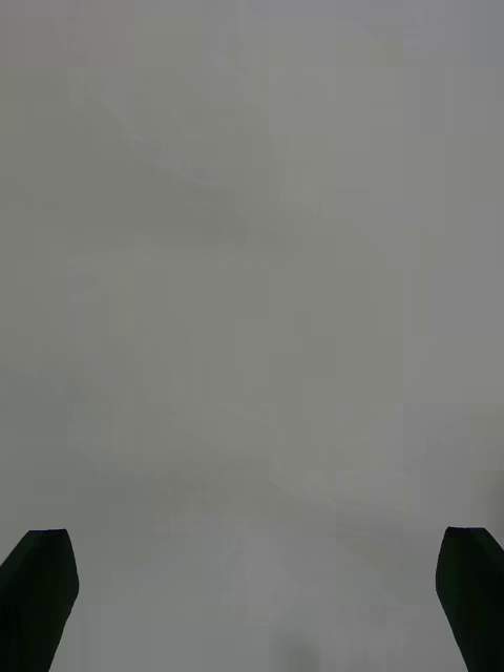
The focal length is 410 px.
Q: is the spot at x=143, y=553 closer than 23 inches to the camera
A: Yes.
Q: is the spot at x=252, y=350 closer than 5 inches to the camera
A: No.
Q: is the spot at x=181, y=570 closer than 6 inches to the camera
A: No.
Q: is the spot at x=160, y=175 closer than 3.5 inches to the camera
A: No.
